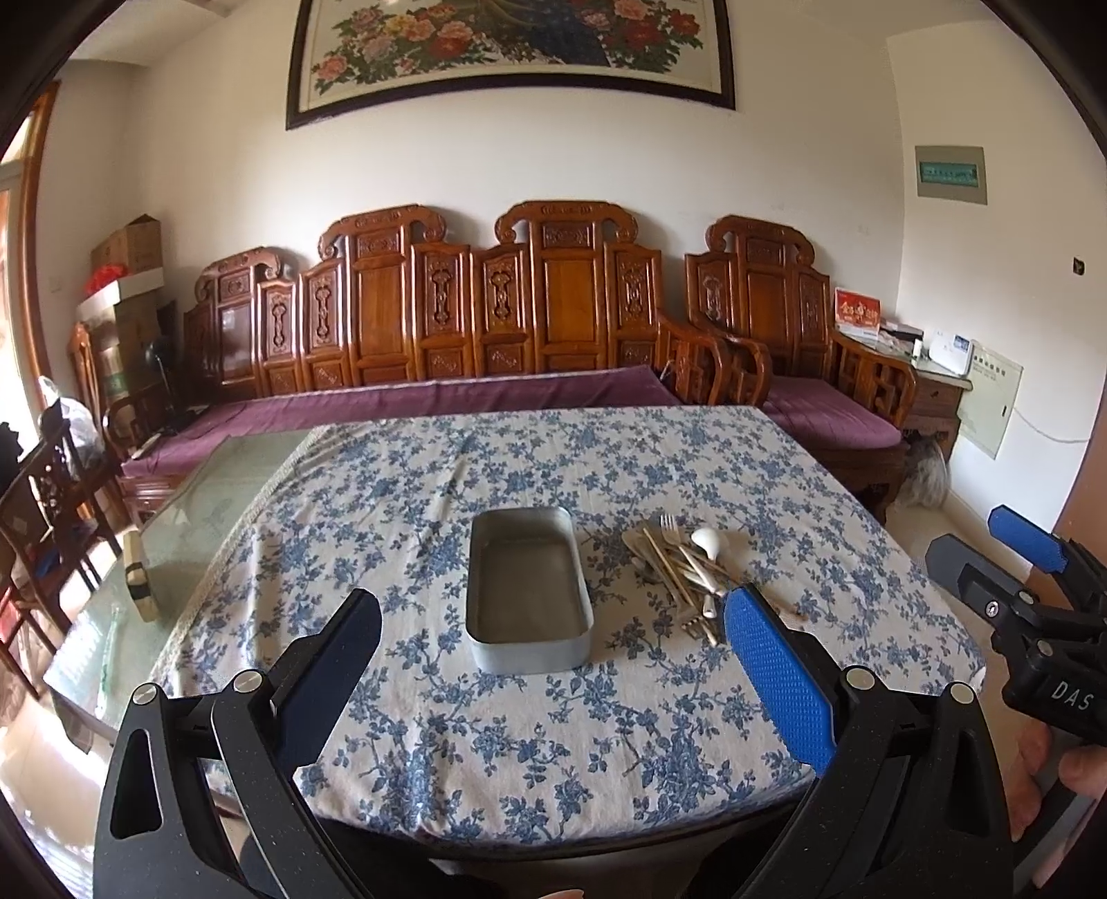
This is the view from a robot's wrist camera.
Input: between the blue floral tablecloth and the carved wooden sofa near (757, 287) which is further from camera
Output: Probably the carved wooden sofa.
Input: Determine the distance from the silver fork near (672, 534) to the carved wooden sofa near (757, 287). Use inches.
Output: Just about 54.0 in.
